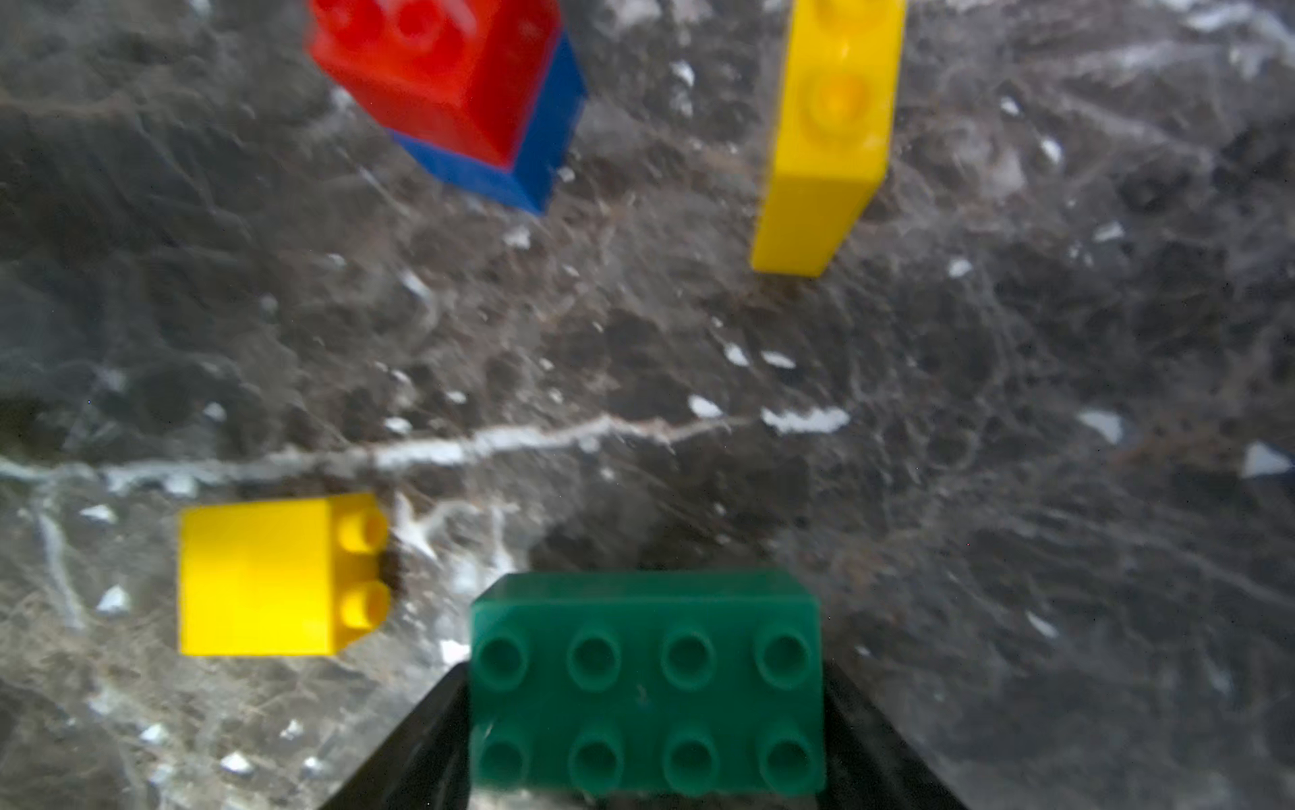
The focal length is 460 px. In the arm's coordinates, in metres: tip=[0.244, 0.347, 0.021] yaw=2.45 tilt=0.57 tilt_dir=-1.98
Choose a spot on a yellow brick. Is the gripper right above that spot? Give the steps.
Yellow brick: pixel (847, 35)
Spot straight below the gripper: (643, 675)
Gap right in the image: about 0.036 m
Gap up in the image: about 0.100 m
Image right, in the arm's axes = (cos(yaw), sin(yaw)) = (cos(2.45), sin(2.45)) = (-0.770, 0.638)
Image up, in the arm's axes = (-sin(yaw), cos(yaw)) = (-0.638, -0.770)
Move = gap right * image right + gap up * image up = 0.036 * (-0.770, 0.638) + 0.100 * (-0.638, -0.770) = (-0.092, -0.054) m
New position = tip + move = (0.244, 0.347) + (-0.092, -0.054) = (0.152, 0.293) m
Distance to move = sqrt((-0.092)^2 + (-0.054)^2) = 0.107 m
Lined up (within 0.02 m)? 0.107 >= 0.02, so no
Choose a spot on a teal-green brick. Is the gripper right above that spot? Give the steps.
Teal-green brick: pixel (645, 682)
Spot straight below the gripper: (643, 675)
Gap right in the image: about 0.004 m
Gap up in the image: about 0.007 m
Image right, in the arm's axes = (cos(yaw), sin(yaw)) = (cos(2.45), sin(2.45)) = (-0.770, 0.638)
Image up, in the arm's axes = (-sin(yaw), cos(yaw)) = (-0.638, -0.770)
Move = gap right * image right + gap up * image up = 0.004 * (-0.770, 0.638) + 0.007 * (-0.638, -0.770) = (-0.008, -0.003) m
New position = tip + move = (0.244, 0.347) + (-0.008, -0.003) = (0.236, 0.344) m
Distance to move = sqrt((-0.008)^2 + (-0.003)^2) = 0.009 m
Lined up (within 0.02 m)? 0.009 < 0.02, so yes
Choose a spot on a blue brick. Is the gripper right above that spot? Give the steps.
Blue brick: pixel (519, 187)
Spot straight below the gripper: (643, 675)
Gap right in the image: about -0.026 m
Gap up in the image: about 0.098 m
Image right, in the arm's axes = (cos(yaw), sin(yaw)) = (cos(2.45), sin(2.45)) = (-0.770, 0.638)
Image up, in the arm's axes = (-sin(yaw), cos(yaw)) = (-0.638, -0.770)
Move = gap right * image right + gap up * image up = -0.026 * (-0.770, 0.638) + 0.098 * (-0.638, -0.770) = (-0.043, -0.092) m
New position = tip + move = (0.244, 0.347) + (-0.043, -0.092) = (0.201, 0.255) m
Distance to move = sqrt((-0.043)^2 + (-0.092)^2) = 0.102 m
Lined up (within 0.02 m)? 0.102 >= 0.02, so no
